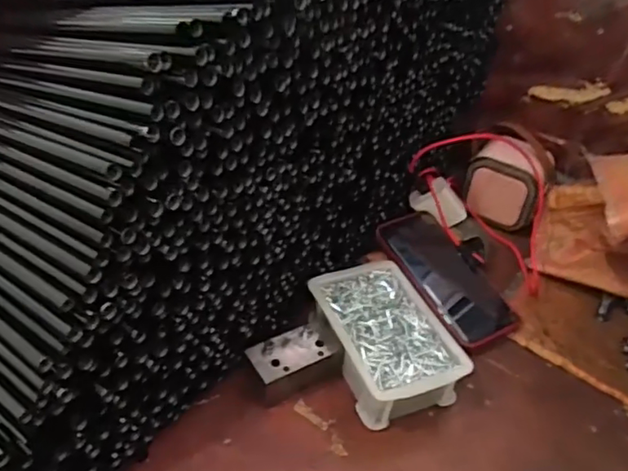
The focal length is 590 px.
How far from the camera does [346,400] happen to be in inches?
20.66

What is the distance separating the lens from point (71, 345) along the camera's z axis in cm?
37.8

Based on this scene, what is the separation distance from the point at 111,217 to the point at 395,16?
321 millimetres

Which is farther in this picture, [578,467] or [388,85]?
[388,85]

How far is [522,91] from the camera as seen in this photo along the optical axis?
27.96 inches

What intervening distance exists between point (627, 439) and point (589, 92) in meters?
0.371

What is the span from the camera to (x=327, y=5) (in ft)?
1.523

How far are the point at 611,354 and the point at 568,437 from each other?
0.111 metres

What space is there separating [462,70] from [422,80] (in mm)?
79

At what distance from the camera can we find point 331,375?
0.540 m

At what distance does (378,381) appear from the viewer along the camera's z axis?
48.7 cm

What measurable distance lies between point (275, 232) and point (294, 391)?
143 mm

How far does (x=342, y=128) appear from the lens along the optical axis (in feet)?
1.783

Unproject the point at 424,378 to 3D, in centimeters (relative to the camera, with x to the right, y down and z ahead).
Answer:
(9.2, 11.9, 49.4)

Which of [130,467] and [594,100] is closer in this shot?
[130,467]

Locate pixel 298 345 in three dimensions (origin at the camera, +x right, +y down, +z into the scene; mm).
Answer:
(-13, 98, 524)

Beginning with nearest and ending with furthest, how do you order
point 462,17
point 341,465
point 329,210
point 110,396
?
1. point 110,396
2. point 341,465
3. point 329,210
4. point 462,17

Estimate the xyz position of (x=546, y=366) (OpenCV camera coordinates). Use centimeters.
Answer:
(22.5, 12.7, 57.4)

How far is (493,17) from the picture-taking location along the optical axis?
0.675 metres

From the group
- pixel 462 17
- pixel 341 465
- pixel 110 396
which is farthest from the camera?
pixel 462 17

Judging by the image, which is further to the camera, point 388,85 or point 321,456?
point 388,85

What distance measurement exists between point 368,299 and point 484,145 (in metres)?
0.281

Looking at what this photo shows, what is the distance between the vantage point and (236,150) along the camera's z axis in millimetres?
432
